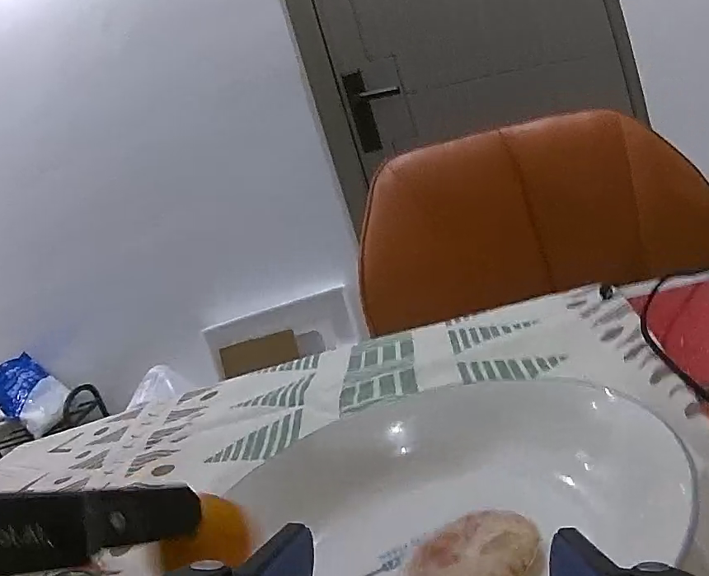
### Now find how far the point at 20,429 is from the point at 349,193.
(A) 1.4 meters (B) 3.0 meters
(A)

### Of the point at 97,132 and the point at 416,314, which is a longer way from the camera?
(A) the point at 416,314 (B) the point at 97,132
(B)

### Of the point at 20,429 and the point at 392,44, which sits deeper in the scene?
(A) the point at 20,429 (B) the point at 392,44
(A)

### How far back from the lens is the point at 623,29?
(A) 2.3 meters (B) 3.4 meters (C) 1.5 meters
(C)

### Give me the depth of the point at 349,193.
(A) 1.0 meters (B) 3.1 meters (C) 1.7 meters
(C)

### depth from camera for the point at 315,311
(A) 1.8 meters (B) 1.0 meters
(A)

